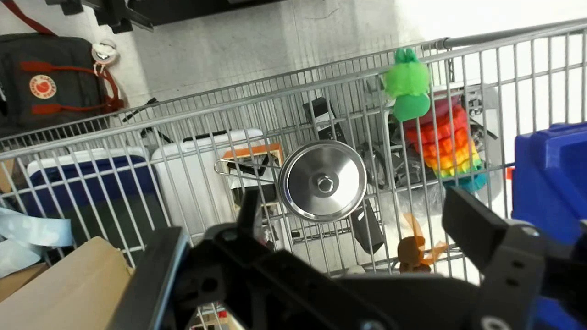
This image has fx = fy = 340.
Along the camera's left-right direction, which way would the lid have to move to get farther from the green toy: right or left?
Answer: left
To make the lid bump the green toy by a sideways shove, should the shove go rightward or leftward, as the camera sees it?
Answer: rightward
Trimming the image upward from its lower edge, which of the knob or the green toy is the first to be trimmed off?
Answer: the knob
